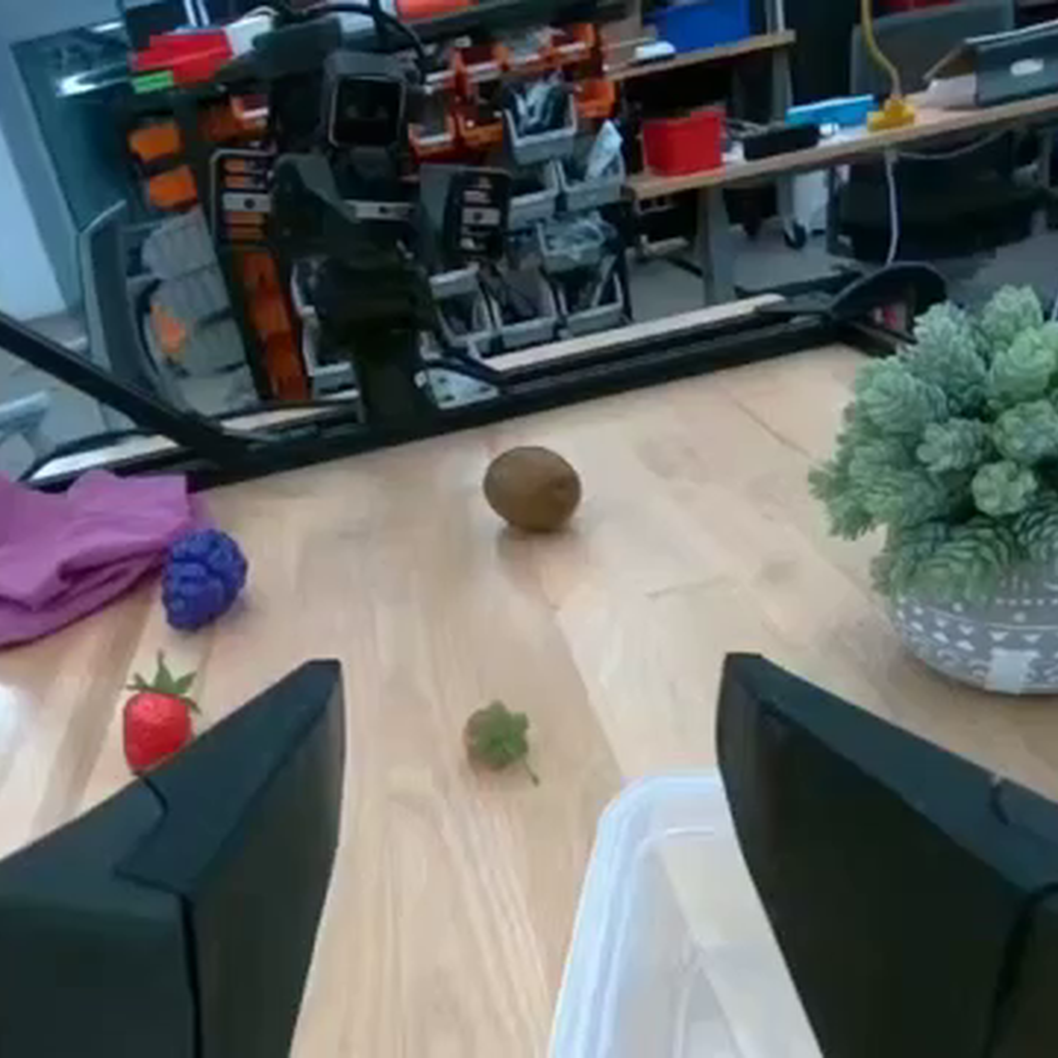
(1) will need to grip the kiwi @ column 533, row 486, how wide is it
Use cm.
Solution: About 5.5 cm.
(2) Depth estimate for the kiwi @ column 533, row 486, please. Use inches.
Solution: Around 21.7 in.
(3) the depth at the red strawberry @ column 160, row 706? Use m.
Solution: The camera is 0.443 m from the red strawberry @ column 160, row 706.
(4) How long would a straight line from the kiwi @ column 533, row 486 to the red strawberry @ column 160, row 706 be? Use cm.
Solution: Approximately 24.0 cm.
